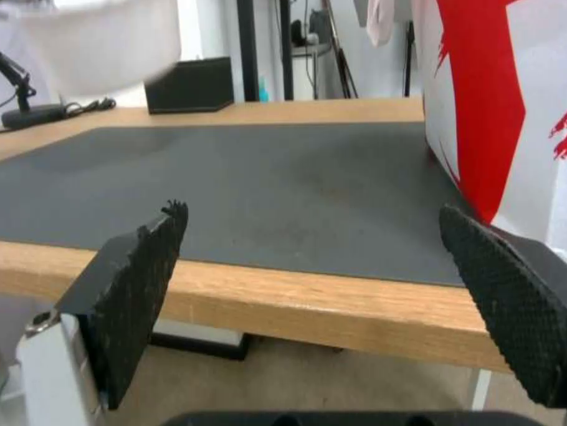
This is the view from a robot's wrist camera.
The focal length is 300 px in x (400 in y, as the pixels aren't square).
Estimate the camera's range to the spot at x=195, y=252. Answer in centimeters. The spot at x=195, y=252 sits about 28.2 centimetres away.
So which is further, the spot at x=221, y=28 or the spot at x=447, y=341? The spot at x=221, y=28, by depth.
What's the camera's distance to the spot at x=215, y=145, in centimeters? Approximately 54.1 centimetres.
